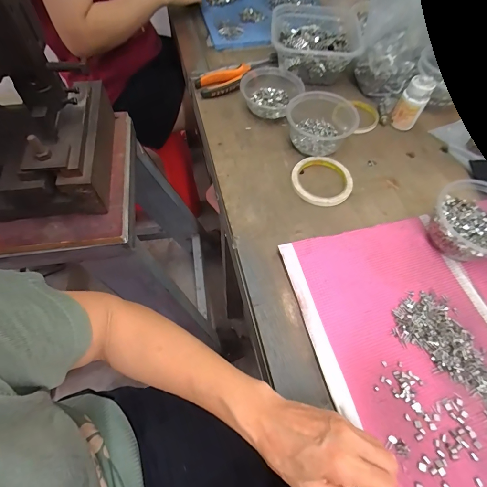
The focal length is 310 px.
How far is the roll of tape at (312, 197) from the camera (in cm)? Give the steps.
Edge pixels: (291, 181), (353, 181)
True span parallel to the image plane: about 10.1 cm
Apparent span = 353 - 291 = 62 px
Distance = focal length * true span / apparent span = 310 * 10.1 / 62 = 50.5 cm
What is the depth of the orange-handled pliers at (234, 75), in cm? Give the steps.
Edge pixels: (195, 88), (277, 63)
True span parallel to the image plane: about 17.3 cm
Apparent span = sqrt((277 - 195)^2 + (88 - 63)^2) = 86 px
Distance = focal length * true span / apparent span = 310 * 17.3 / 86 = 62.4 cm
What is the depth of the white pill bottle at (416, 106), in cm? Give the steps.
Edge pixels: (427, 75), (395, 129)
True span parallel to the image plane: about 11.1 cm
Apparent span = sqrt((427 - 395)^2 + (129 - 75)^2) = 63 px
Distance = focal length * true span / apparent span = 310 * 11.1 / 63 = 54.6 cm
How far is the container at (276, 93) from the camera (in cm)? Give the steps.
Edge pixels: (240, 90), (305, 90)
True span parallel to the image plane: about 12.4 cm
Apparent span = 305 - 240 = 65 px
Distance = focal length * true span / apparent span = 310 * 12.4 / 65 = 59.1 cm
